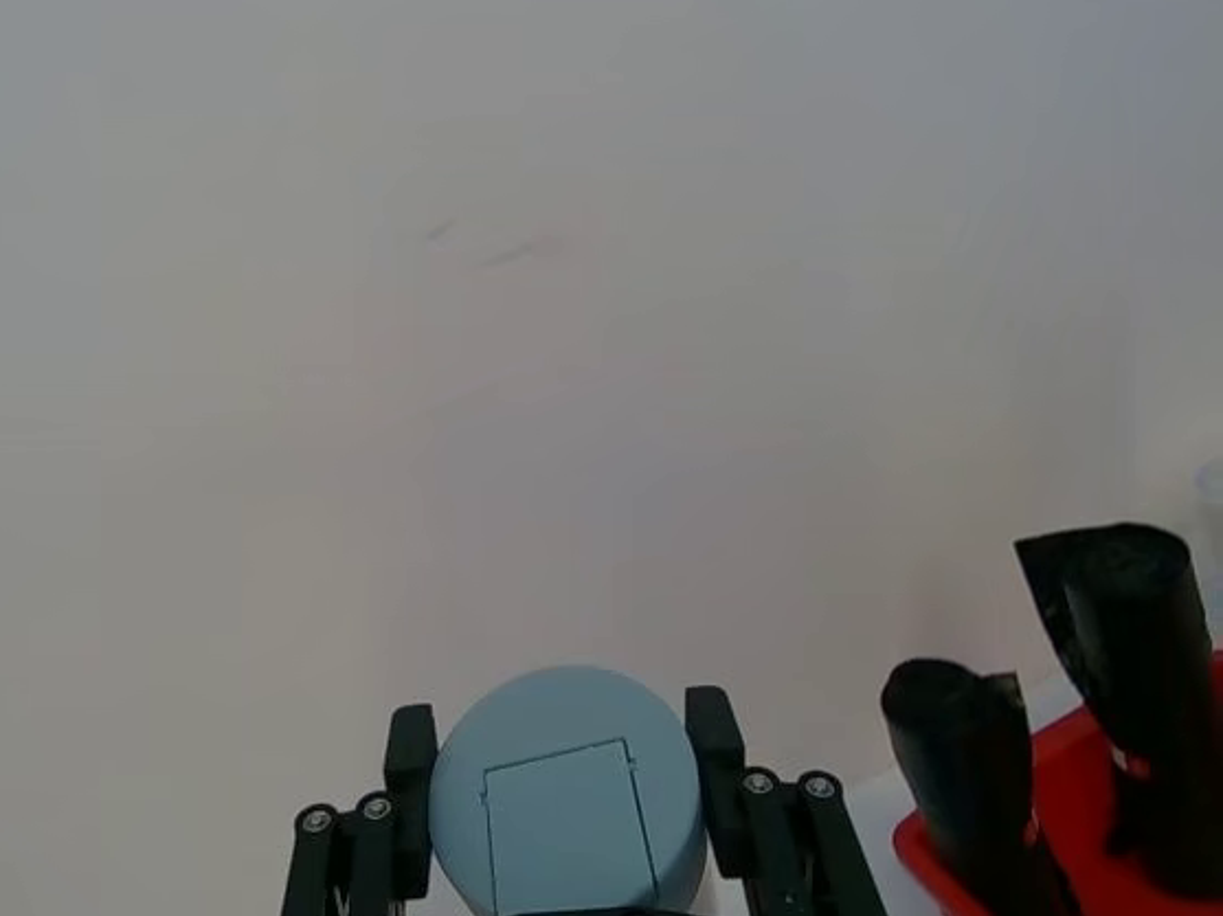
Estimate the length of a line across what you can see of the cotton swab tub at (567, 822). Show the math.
Physical size: about 5.1 cm
Edges: (431, 799), (699, 784)
Size in the image = sqrt((699 - 431)^2 + (799 - 784)^2) = 268 px
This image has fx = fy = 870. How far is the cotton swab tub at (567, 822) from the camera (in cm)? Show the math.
Depth = focal length * physical size / size in the image = 870 * 5.1 / 268 = 16.6 cm
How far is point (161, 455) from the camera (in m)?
0.364
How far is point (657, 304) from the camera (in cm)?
39.6
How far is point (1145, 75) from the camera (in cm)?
42.3
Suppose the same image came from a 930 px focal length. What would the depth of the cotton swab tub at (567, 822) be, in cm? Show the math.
Depth = focal length * physical size / size in the image = 930 * 5.1 / 268 = 17.7 cm
